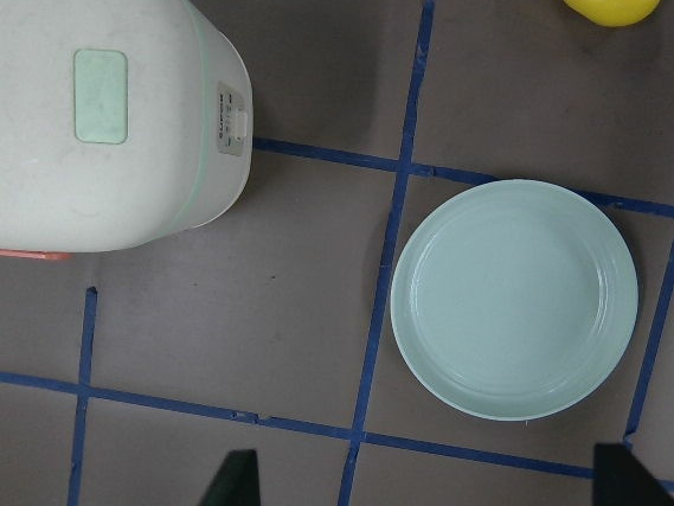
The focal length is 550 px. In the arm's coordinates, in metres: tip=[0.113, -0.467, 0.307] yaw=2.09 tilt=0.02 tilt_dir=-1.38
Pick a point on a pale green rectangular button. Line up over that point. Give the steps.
Pale green rectangular button: at (101, 117)
Going straight down, the gripper lands at: (405, 298)
Offset right in the picture ≈ -0.152 m
Offset up in the picture ≈ 0.121 m
Picture right, in the arm's axes = (cos(yaw), sin(yaw)) = (cos(2.09), sin(2.09)) = (-0.496, 0.868)
Picture up, in the arm's axes = (-sin(yaw), cos(yaw)) = (-0.868, -0.496)
Move = offset right × picture right + offset up × picture up = -0.152 × (-0.496, 0.868) + 0.121 × (-0.868, -0.496) = (-0.030, -0.192) m
Goal = tip + move = (0.113, -0.467) + (-0.030, -0.192) = (0.083, -0.659) m
Distance to move = √((-0.030)² + (-0.192)²) = 0.194 m
Lined up already (within 0.02 m)? 0.194 ≥ 0.02, so no
